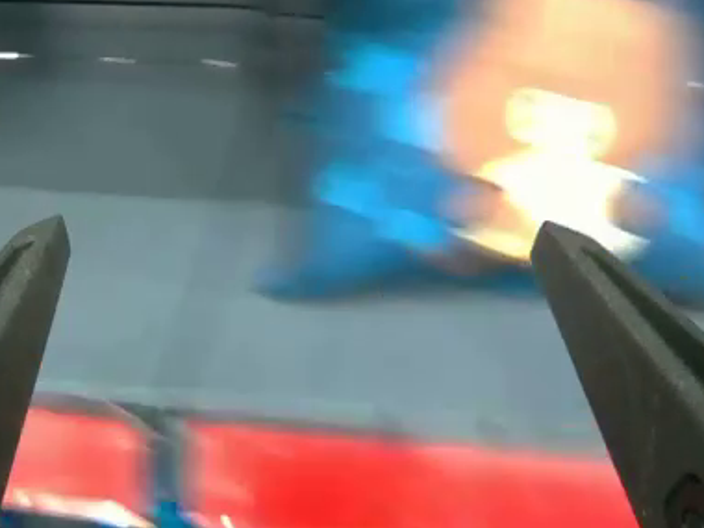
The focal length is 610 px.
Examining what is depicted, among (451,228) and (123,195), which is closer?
(451,228)

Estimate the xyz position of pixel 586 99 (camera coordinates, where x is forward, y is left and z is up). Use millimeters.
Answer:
(231, -83, 59)

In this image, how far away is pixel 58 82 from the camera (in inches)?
16.61

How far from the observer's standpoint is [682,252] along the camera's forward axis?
261 millimetres

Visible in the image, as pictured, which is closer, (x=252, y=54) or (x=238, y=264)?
(x=238, y=264)

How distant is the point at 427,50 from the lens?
0.749 feet

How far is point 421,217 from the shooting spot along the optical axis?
9.47 inches

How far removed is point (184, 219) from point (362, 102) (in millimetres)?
123

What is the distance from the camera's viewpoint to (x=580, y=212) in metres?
0.245

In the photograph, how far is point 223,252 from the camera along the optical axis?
0.965 ft

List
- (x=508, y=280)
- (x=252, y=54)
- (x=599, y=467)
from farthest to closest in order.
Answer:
(x=252, y=54) → (x=508, y=280) → (x=599, y=467)

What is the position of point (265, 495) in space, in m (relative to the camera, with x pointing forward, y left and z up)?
(0.227, 0.033, -0.088)

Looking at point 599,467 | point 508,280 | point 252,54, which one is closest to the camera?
point 599,467

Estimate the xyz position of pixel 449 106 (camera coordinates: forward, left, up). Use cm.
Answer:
(22.9, -3.5, 5.8)

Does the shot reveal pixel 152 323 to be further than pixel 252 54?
No

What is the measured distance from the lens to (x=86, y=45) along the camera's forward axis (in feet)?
1.372

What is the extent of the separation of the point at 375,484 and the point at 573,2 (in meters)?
0.185

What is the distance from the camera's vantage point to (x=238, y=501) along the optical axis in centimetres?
22.7

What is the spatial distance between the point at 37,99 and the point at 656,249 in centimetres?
38.4

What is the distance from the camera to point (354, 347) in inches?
10.06

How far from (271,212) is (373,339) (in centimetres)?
10.1

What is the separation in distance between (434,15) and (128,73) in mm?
289

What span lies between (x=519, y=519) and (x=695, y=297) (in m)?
0.128
